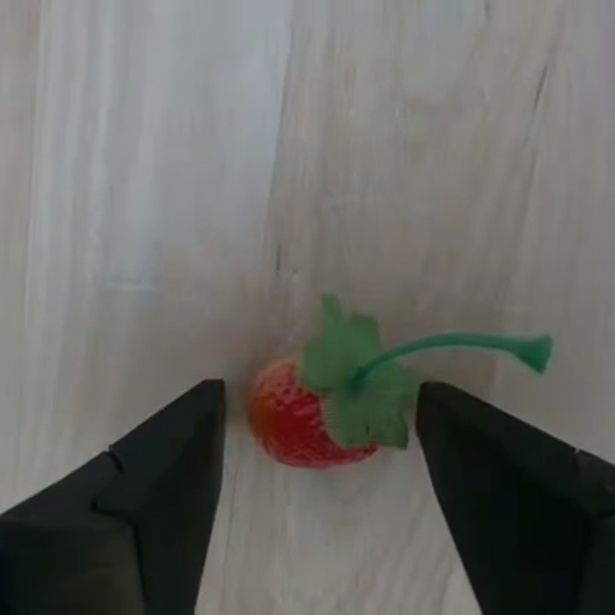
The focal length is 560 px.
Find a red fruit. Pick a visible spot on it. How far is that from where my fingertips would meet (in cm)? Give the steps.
Where the fingertips would meet: at (329, 409), depth ≈ 11.0 cm
Red fruit: at (286, 407), depth ≈ 9.4 cm
Forward = object depth − fingertip depth = 9.4 − 11.0 = -1.6 cm
Right of the fingertips ≈ -0.9 cm
Down from the fingertips ≈ -0.3 cm
Straight-line distance = √(forward² + right² + down²) = √((-1.6)² + (-0.9)² + (-0.3)²) = 1.9 cm
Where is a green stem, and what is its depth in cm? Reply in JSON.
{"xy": [533, 347], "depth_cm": 10.4}
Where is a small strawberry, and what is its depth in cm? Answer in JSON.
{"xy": [335, 393], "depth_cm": 9.3}
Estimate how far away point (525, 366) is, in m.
0.105
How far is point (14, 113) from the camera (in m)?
0.102
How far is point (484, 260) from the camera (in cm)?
10.2
